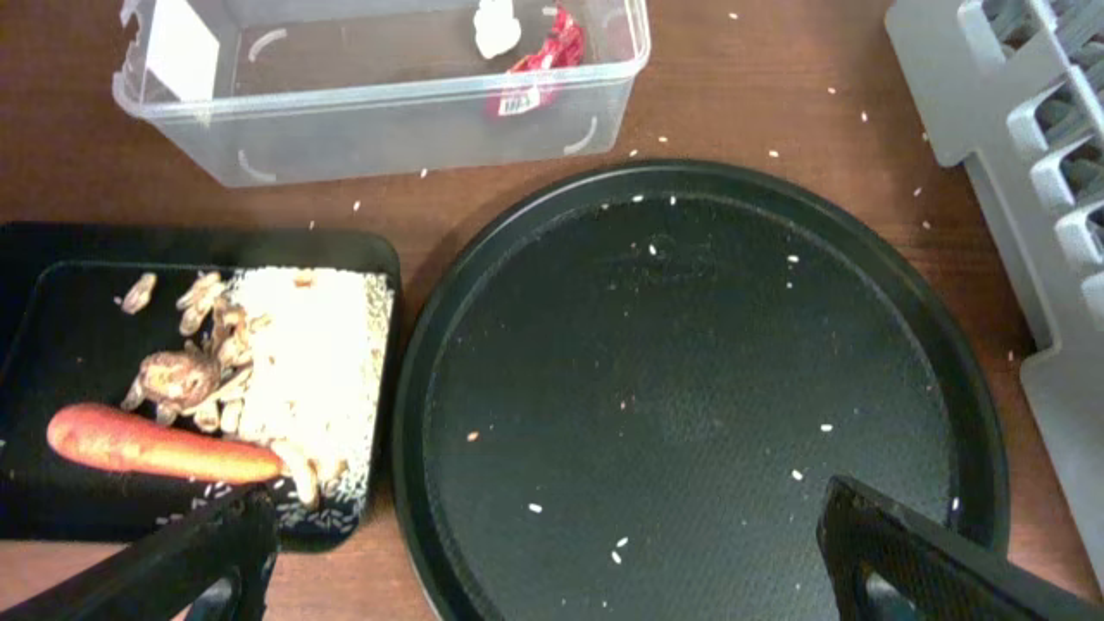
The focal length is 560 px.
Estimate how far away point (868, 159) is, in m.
0.42
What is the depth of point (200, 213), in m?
0.40
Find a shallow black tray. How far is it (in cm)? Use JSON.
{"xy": [646, 371], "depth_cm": 36.1}
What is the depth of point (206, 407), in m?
0.34
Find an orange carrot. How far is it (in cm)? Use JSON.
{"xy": [97, 437], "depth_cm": 31.1}
